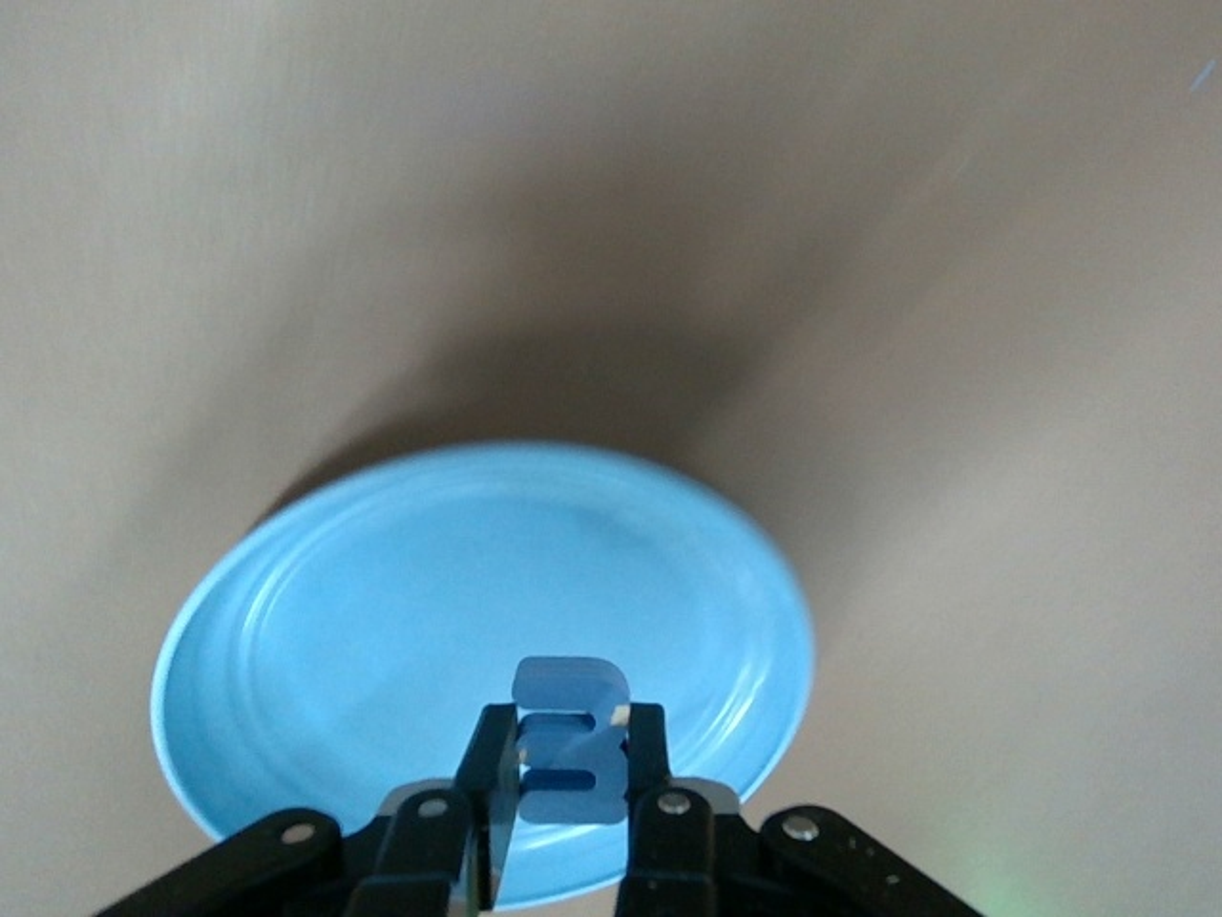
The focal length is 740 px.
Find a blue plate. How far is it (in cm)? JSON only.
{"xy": [333, 660], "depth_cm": 23.0}
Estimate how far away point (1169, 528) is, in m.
0.278
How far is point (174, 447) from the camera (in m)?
0.195
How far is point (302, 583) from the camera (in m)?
0.212
